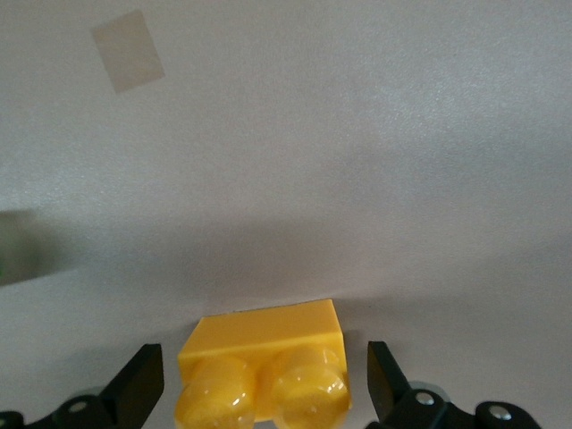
Q: In a straight line, how far is the yellow block from the fingertips? Tell me briefly.
A: The gap between the jaw tips and the yellow block is about 3.6 centimeters.
